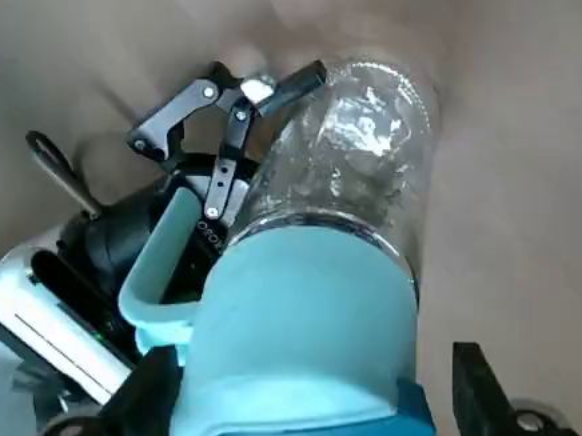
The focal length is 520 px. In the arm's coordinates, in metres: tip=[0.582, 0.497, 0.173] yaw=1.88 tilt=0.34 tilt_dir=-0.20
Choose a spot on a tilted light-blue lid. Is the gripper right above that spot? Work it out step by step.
Tilted light-blue lid: at (298, 343)
Spot straight below the gripper: (319, 353)
Error right in the image ≈ 0.004 m
Error up in the image ≈ 0.031 m
Image right, in the arm's axes = (cos(yaw), sin(yaw)) = (cos(1.88), sin(1.88)) = (-0.304, 0.953)
Image up, in the arm's axes = (-sin(yaw), cos(yaw)) = (-0.953, -0.304)
Move = error right * image right + error up * image up = 0.004 * (-0.304, 0.953) + 0.031 * (-0.953, -0.304) = (-0.031, -0.006) m
Target = tip + move = (0.582, 0.497) + (-0.031, -0.006) = (0.551, 0.491) m
Length of the move = sqrt((-0.031)^2 + (-0.006)^2) = 0.032 m
Lined up (within 0.02 m)? 0.032 >= 0.02, so no
